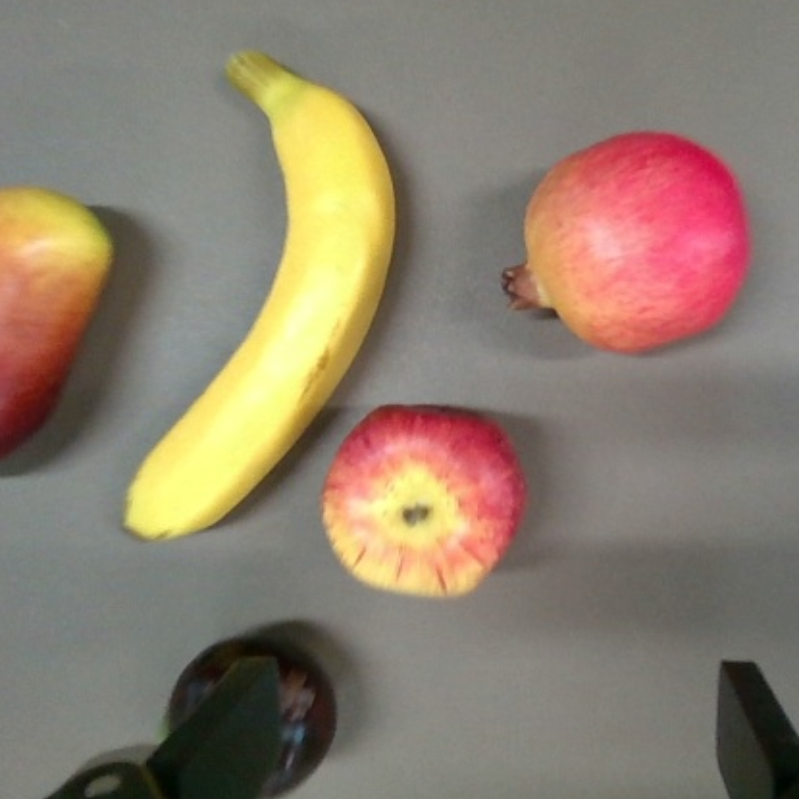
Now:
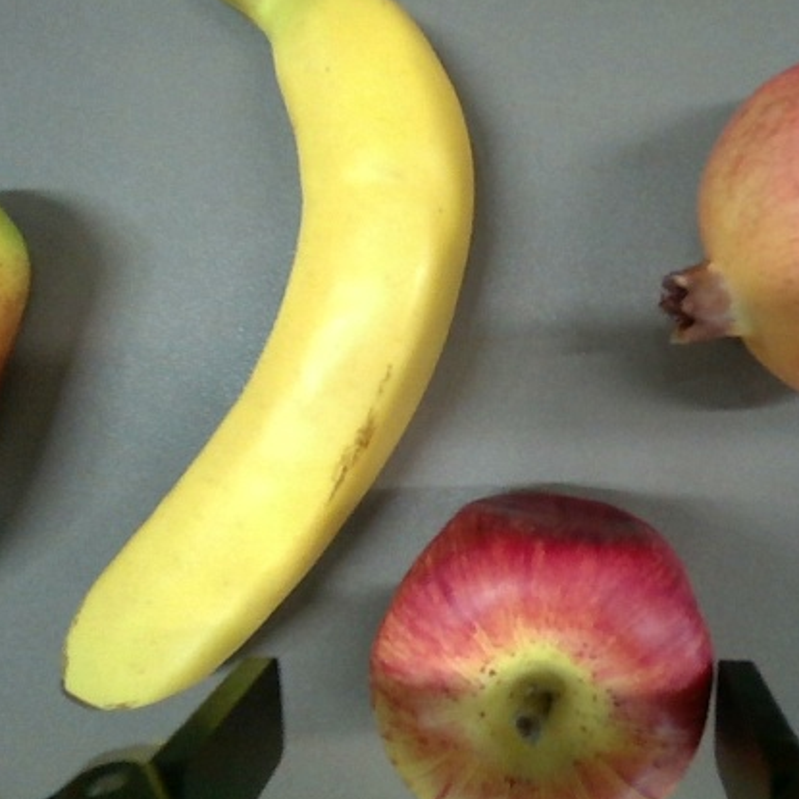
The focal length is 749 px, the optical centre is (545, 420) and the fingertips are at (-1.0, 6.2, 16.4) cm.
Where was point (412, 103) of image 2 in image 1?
[357, 165]
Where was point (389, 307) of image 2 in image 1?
[339, 285]
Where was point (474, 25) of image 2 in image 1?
[399, 113]
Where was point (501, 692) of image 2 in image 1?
[396, 499]
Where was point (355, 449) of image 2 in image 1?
[316, 369]
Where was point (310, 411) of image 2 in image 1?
[289, 346]
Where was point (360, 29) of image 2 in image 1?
[327, 119]
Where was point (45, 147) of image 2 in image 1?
[118, 179]
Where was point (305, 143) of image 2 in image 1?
[290, 185]
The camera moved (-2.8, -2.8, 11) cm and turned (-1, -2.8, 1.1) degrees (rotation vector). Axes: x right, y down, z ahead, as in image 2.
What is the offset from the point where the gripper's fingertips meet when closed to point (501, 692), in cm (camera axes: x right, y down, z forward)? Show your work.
Same point in image 1: (396, 499)
Lens distortion: small
Corrected for the turn = (396, 499) rotated by (1, 2.8, -1.1) degrees = (435, 488)
Parallax in y = 488 - 692 = -204 px
Pixels from centre = 488 - 420 = 68 px
Depth = (focal length * move down - pixels from centre * move ahead) / parallax = (749 * (-2.8) - 68 * 11) / (-204) = (-2097.2 - 748) / (-204) = -2845.2 / (-204) = 13.9 cm
Right of the camera = (x - centre x) * depth / focal length = (501 - 545) * 13.9 / 749 = -0.8 cm
Down from the camera = (y - centre y) * depth / focal length = (692 - 420) * 13.9 / 749 = 5.0 cm
From the fingertips = (right, down, depth) - fingertips = (-0.8, 5.0, 13.9) - (-1.0, 6.2, 16.4) = (0.2, -1.2, -2.5) cm
If I closed now, would that point be between the fingertips? maybe
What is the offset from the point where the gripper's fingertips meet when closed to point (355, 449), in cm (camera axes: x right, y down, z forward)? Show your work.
Same point in image 1: (316, 369)
Lens distortion: small
Corrected for the turn = (316, 369) rotated by (1, 2.8, -1.1) degrees = (354, 361)
Parallax in y = 361 - 449 = -88 px
Pixels from centre = 361 - 420 = -59 px
Depth = (focal length * move down - pixels from centre * move ahead) / parallax = (749 * (-2.8) - (-59) * 11) / (-88) = (-2097.2 - (-649)) / (-88) = -1448.2 / (-88) = 16.5 cm
Right of the camera = (x - centre x) * depth / focal length = (355 - 545) * 16.5 / 749 = -4.2 cm
Down from the camera = (y - centre y) * depth / focal length = (449 - 420) * 16.5 / 749 = 0.6 cm
From the fingertips = (right, down, depth) - fingertips = (-4.2, 0.6, 16.5) - (-1.0, 6.2, 16.4) = (-3.2, -5.6, 0.1) cm
If I closed now, would that point be between the fingertips? no
